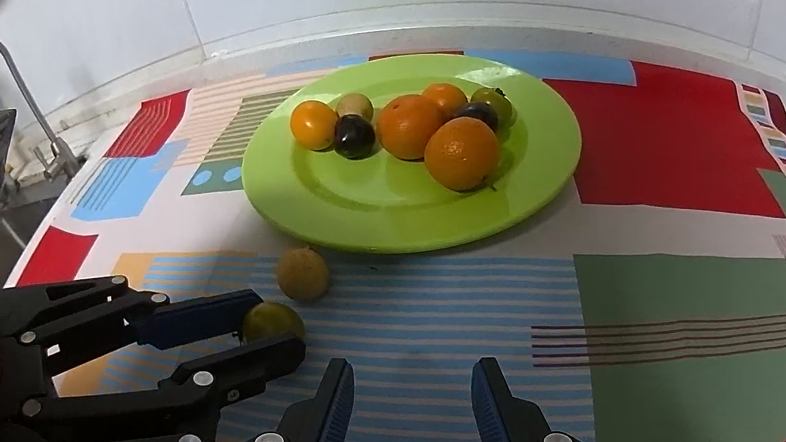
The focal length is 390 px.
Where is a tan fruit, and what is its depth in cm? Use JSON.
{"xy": [303, 273], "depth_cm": 17.1}
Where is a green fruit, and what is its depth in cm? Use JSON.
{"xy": [271, 321], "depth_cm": 15.4}
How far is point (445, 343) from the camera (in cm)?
16.5
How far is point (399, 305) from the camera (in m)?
0.18
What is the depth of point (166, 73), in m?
0.35
